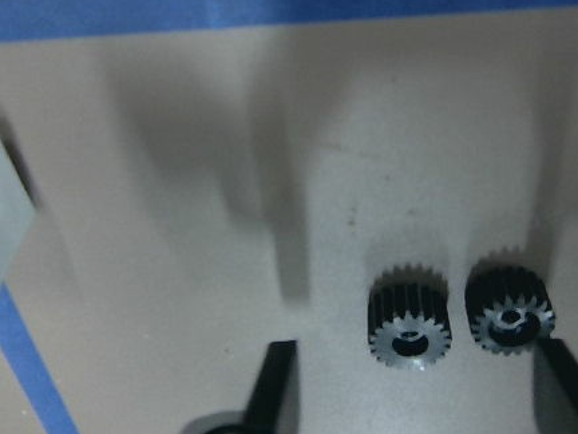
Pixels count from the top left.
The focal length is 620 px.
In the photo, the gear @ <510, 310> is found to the right of the gripper.
